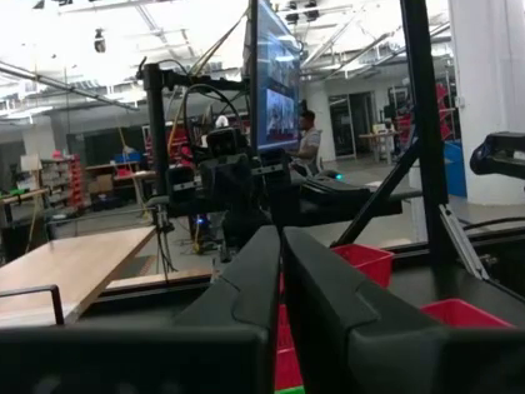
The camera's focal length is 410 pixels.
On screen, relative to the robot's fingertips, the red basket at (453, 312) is lower.
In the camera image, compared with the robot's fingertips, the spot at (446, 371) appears lower.
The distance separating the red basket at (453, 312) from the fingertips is 44.6 centimetres.
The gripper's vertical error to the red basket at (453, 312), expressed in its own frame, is 25.4 centimetres down.
